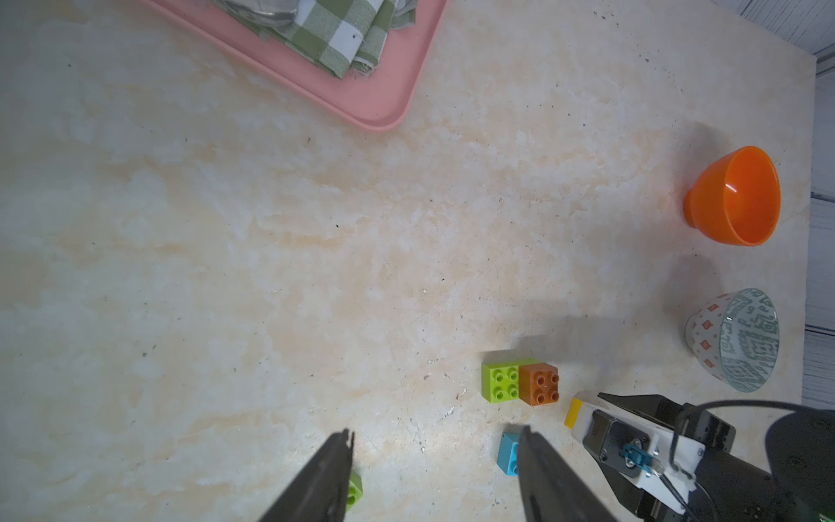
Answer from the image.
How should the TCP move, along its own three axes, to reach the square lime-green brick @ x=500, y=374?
right by 7.1 centimeters; down by 11.9 centimeters; forward by 14.8 centimeters

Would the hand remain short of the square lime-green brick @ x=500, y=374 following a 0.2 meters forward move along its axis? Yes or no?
no

